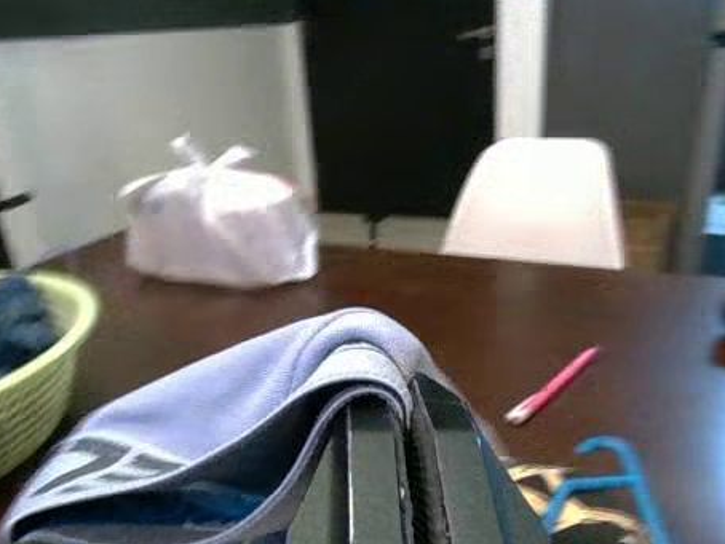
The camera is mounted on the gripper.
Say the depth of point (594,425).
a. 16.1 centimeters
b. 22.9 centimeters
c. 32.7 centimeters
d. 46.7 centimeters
d. 46.7 centimeters
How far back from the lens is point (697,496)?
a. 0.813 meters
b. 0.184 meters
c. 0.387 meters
c. 0.387 meters
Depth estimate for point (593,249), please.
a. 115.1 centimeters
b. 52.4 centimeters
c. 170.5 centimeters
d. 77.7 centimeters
a. 115.1 centimeters
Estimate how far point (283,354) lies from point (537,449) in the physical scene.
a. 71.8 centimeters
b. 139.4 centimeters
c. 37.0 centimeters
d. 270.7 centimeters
c. 37.0 centimeters
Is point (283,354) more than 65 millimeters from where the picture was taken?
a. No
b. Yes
b. Yes
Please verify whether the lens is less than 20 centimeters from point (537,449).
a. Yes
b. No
b. No
